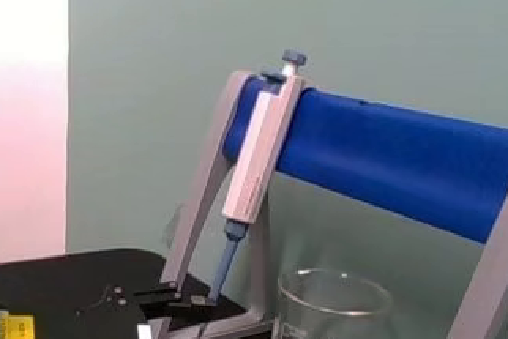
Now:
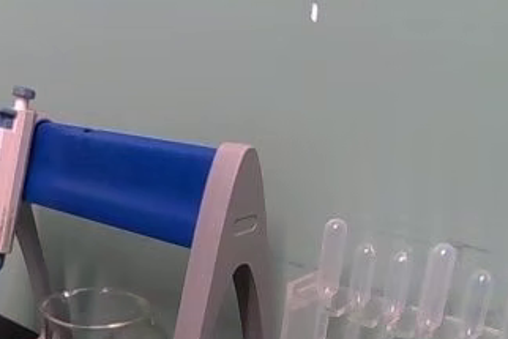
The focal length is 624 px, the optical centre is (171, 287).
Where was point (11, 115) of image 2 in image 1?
[280, 80]
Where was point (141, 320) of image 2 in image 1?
[382, 312]
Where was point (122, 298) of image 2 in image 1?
[361, 286]
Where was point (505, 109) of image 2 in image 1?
out of view
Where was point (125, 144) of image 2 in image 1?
[411, 120]
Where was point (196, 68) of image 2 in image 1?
[492, 42]
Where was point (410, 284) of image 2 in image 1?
out of view
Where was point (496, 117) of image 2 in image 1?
out of view
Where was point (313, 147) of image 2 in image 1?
out of view
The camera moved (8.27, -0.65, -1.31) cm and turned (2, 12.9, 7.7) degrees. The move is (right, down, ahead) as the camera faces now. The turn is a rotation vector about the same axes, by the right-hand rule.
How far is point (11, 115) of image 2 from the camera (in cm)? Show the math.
Same point in image 1: (280, 80)
Lens distortion: small
Corrected for the turn = (280, 80) rotated by (-2, -12.9, -7.7) degrees = (112, 103)
Disparity in x = 112 − 11 = 101 px
Pixels from centre = 112 − 171 = -59 px
Depth = (focal length × move right − pixels from centre × move ahead) / disparity = (624 × 8.27 − (-59) × (-1.31)) / 101 = (5160.48 − 77.29) / 101 = 5083.19 / 101 = 50.3 cm
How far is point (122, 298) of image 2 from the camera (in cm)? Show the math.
Same point in image 1: (361, 286)
Lens distortion: small
Corrected for the turn = (361, 286) rotated by (-2, -12.9, -7.7) degrees = (215, 292)
Disparity in x = 215 − 122 = 93 px
Pixels from centre = 215 − 171 = 44 px
Depth = (focal length × move right − pixels from centre × move ahead) / disparity = (624 × 8.27 − 44 × (-1.31)) / 93 = (5160.48 − (-57.64)) / 93 = 5218.12 / 93 = 56.1 cm
